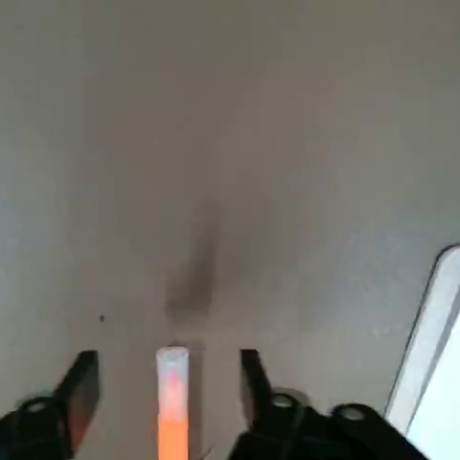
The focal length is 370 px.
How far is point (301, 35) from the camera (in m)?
0.15
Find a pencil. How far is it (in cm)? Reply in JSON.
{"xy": [169, 406], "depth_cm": 18.5}
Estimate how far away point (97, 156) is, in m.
0.17
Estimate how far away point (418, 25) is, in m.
0.14
